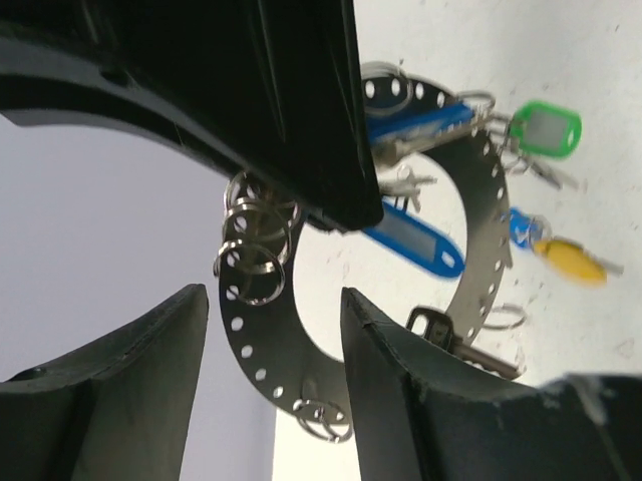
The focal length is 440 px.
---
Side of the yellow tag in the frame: right.
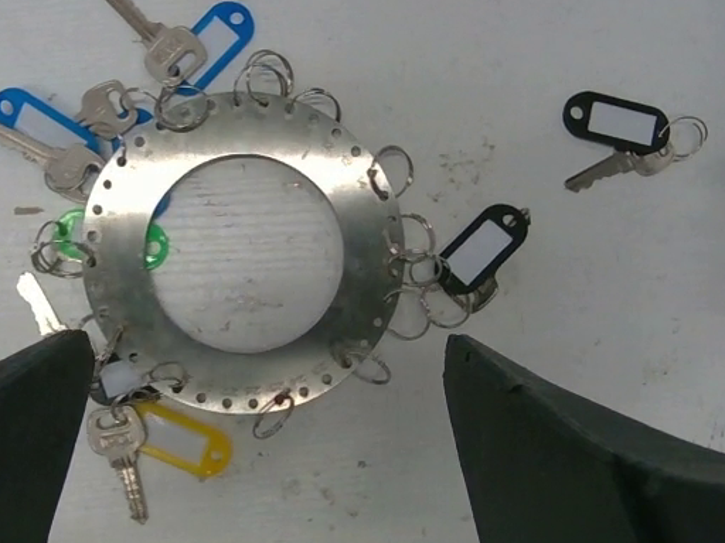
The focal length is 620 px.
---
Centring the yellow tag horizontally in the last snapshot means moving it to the right.
